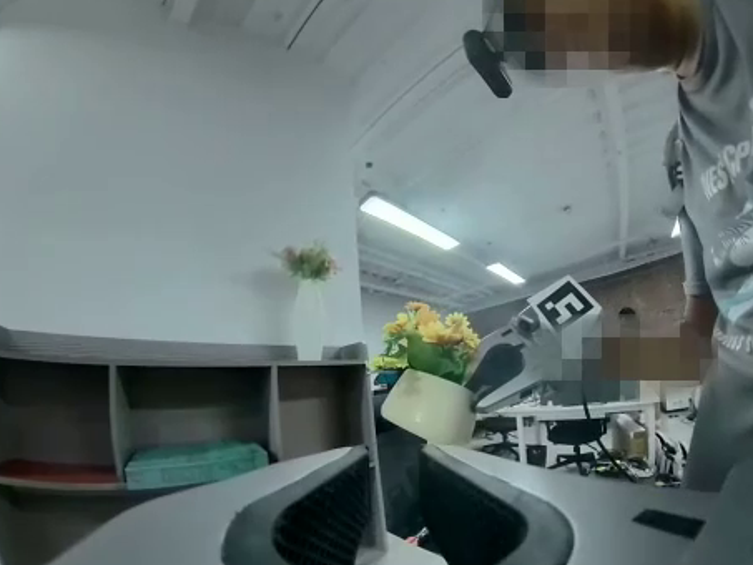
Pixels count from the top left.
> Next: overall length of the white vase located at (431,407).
~4 inches
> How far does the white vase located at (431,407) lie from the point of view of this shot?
~11 inches
